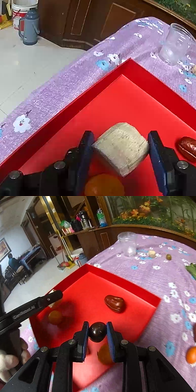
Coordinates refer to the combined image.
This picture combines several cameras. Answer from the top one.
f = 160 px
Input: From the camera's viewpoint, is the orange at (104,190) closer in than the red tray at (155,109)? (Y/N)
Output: Y
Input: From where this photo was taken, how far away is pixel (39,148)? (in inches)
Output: 5.4 in
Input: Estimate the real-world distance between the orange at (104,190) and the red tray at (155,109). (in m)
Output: 0.152 m
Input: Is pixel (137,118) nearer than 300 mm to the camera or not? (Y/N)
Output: Y
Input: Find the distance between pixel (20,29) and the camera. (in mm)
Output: 1332 mm
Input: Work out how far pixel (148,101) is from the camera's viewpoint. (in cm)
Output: 22.8 cm
